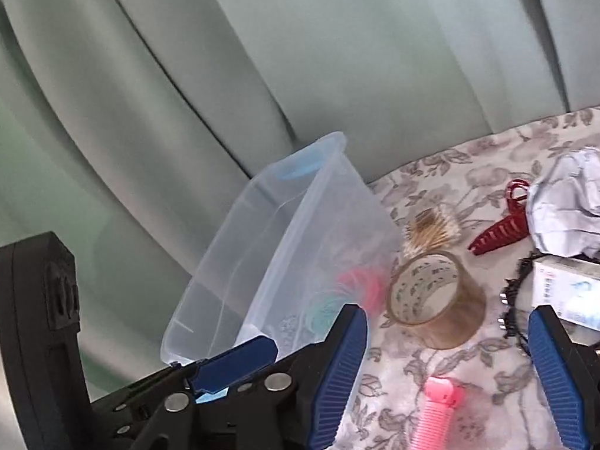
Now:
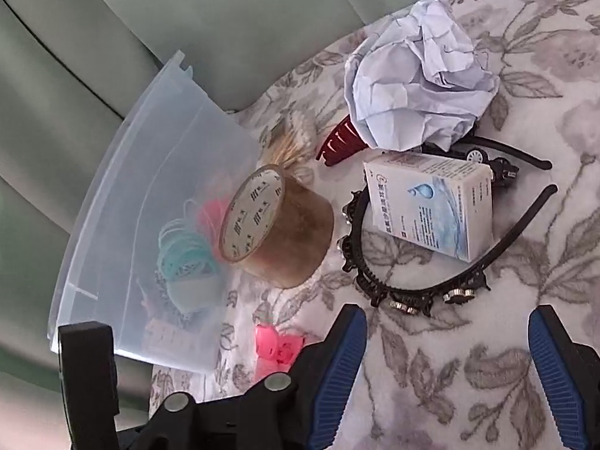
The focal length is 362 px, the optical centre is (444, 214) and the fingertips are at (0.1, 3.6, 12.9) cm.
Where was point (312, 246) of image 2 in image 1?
[469, 316]
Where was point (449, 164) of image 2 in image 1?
[599, 268]
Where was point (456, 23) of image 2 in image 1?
out of view
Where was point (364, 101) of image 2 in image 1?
[547, 221]
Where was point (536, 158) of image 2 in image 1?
out of view
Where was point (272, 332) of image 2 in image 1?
[446, 383]
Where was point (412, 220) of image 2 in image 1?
[569, 304]
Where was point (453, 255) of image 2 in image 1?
[596, 329]
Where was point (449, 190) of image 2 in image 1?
out of view
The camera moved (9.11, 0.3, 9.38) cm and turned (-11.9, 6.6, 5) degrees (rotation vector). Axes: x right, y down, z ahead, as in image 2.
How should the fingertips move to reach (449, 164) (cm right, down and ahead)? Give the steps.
Match in image 1: (599, 268)
Lens distortion: too large to triangulate
Depth ≈ 19.0 cm
Right of the camera = (x - centre x) × depth / focal length = (449 - 444) × 19.0 / 362 = 0.3 cm
Down from the camera = (y - centre y) × depth / focal length = (164 - 214) × 19.0 / 362 = -2.6 cm
From the fingertips = (right, down, depth) - fingertips = (0.3, -2.6, 19.0) - (0.1, 3.6, 12.9) = (0.2, -6.2, 6.1) cm
If I closed now, would that point be between the fingertips? no
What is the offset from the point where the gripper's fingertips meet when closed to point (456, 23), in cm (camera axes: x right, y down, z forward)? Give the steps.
Match in image 1: out of view, so can't triangulate
Depth ≈ 18.5 cm
Right of the camera ≈ 0.7 cm
Down from the camera ≈ -10.8 cm
From the fingertips = (right, down, depth) - fingertips = (0.7, -10.8, 18.5) - (0.1, 3.6, 12.9) = (0.6, -14.4, 5.6) cm
If I closed now, would that point be between the fingertips? no
